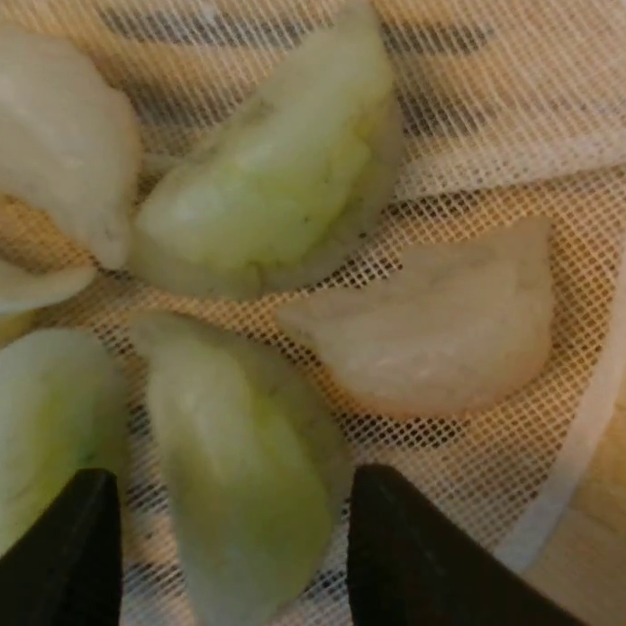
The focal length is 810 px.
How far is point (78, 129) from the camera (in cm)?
12.1
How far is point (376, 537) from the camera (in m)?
0.100
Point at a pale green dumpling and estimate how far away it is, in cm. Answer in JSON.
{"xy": [234, 427], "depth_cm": 11.5}
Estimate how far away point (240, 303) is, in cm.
13.2
